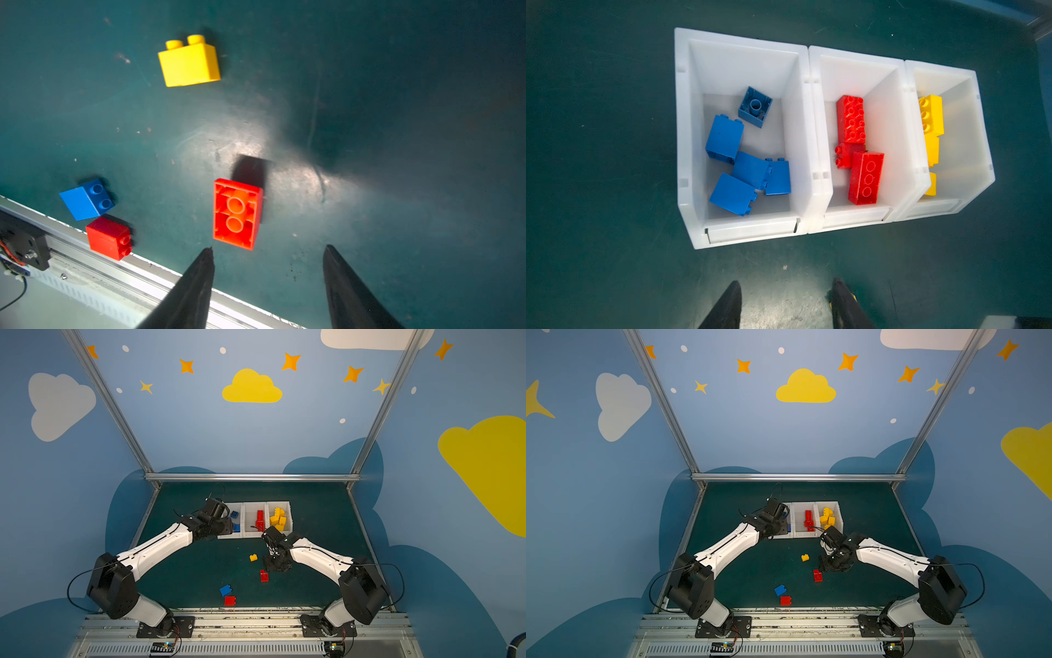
For alignment with the upturned red hollow brick at (237, 212), the direction of travel is left.
Depth-wise, along the approach, the upturned red hollow brick at (237, 212) lies in front of the fingers by 3.7 centimetres.
